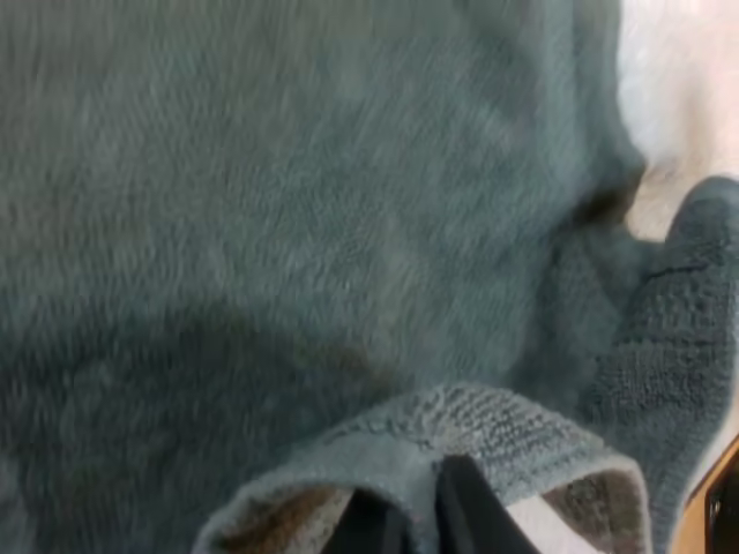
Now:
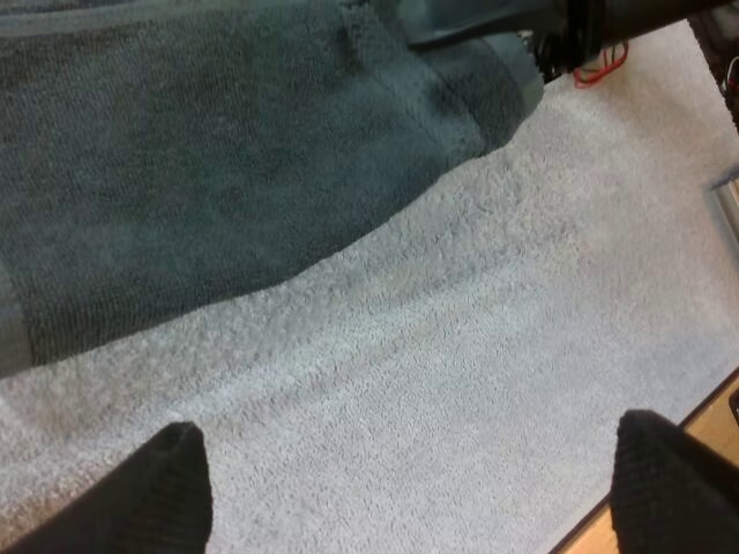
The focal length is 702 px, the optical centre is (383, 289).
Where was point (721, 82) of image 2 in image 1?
out of view
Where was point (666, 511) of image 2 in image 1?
on the gripper
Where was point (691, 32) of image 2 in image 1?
out of view
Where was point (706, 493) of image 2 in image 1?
on the gripper
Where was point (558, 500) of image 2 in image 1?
out of view
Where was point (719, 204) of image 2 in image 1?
out of view
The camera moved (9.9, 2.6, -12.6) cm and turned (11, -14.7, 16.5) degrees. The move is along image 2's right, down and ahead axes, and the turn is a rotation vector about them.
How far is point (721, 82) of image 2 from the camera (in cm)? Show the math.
In image 1: out of view, so can't triangulate
Depth by eye ≈ 58.1 cm
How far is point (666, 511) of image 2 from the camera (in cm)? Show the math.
In image 1: it moves with the camera, so can't triangulate
Depth by eye ≈ 8.4 cm
